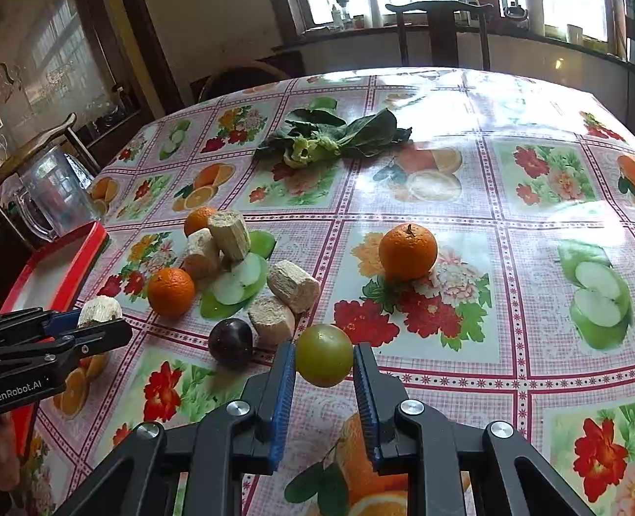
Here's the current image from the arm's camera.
**Question:** the depth at the point at column 272, row 95?
**Answer:** Approx. 0.411 m

**Question:** Tell me if the point at column 524, row 170 is nearer to the camera than 0.32 m.
**Answer:** Yes

**Question:** Next, the distance between the point at column 326, row 79 and the point at column 524, row 170.
**Answer:** Approx. 0.318 m

**Question:** Okay, the point at column 482, row 55 versus the point at column 574, row 289: which one's closer to the camera?
**Answer:** The point at column 574, row 289

**Question:** Let me check the distance from the point at column 462, row 145 to the point at column 272, row 95.
**Answer:** Approx. 0.293 m

